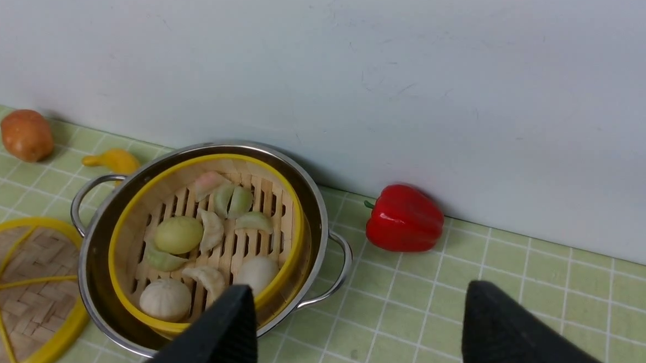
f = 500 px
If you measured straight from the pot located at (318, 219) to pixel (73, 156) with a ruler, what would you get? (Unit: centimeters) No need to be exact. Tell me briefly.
A string stretched from the pot located at (318, 219) to pixel (73, 156) would measure 42 centimetres.
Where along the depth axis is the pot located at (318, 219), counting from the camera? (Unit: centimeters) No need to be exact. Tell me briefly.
The pot located at (318, 219) appears at a camera distance of 57 centimetres.
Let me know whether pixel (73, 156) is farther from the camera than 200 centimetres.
no
